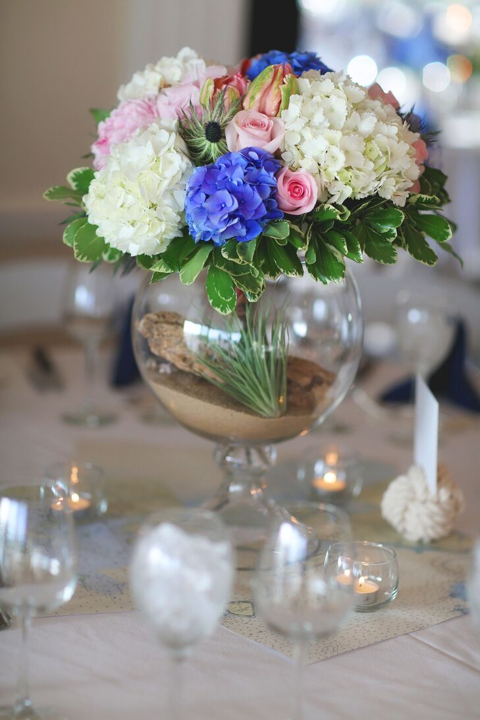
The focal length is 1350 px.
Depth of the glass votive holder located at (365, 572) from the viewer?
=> 1.32 metres
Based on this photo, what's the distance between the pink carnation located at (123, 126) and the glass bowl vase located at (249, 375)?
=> 0.28 metres
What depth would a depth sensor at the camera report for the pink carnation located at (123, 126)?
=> 1.37 metres
